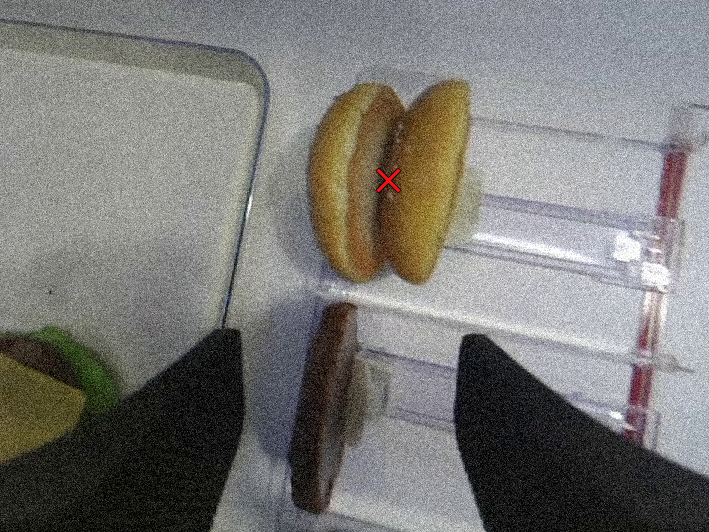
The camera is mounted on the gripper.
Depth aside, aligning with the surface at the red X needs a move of 15 millimeters to the right and 9 millimeters up.
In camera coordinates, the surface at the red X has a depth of 235 millimeters.
